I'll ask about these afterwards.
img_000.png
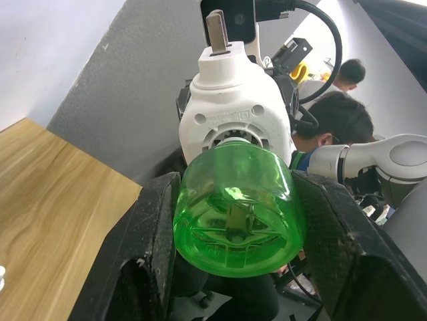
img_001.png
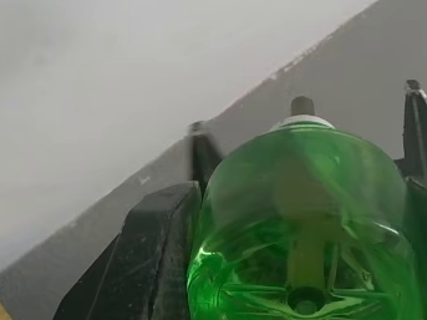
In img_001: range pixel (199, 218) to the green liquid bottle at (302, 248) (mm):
23
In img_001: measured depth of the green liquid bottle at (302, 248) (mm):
81
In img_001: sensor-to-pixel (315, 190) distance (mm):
83
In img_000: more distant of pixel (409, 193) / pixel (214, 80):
pixel (409, 193)
